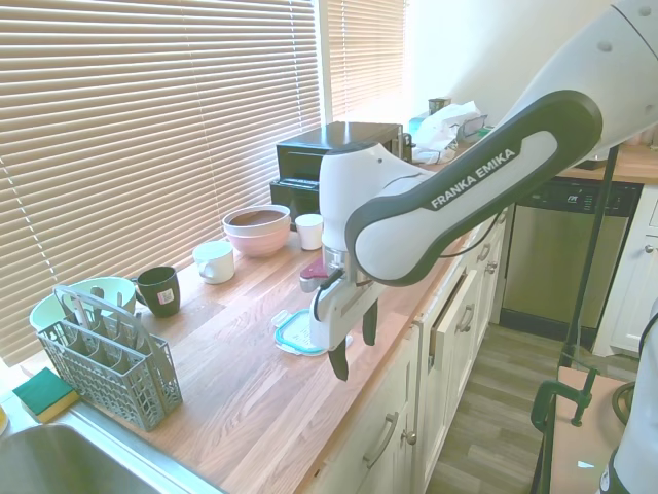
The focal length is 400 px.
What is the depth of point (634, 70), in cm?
31.8
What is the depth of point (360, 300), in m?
0.588
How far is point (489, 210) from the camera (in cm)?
36.5
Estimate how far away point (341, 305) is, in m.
0.539
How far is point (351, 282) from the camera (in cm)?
55.6
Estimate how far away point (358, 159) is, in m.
0.483
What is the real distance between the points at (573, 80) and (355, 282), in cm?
33.8
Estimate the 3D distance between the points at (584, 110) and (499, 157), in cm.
7.0
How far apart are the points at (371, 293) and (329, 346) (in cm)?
12.1
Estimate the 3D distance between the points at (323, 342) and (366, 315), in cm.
14.8
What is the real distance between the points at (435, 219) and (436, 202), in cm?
1.7
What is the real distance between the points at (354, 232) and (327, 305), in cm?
13.5
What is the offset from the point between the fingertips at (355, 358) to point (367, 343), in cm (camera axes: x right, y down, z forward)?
2.3, -1.9, 2.8
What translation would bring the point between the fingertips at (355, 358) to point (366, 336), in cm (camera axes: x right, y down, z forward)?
2.1, -3.2, 2.2
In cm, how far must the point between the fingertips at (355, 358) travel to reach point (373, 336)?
5.1
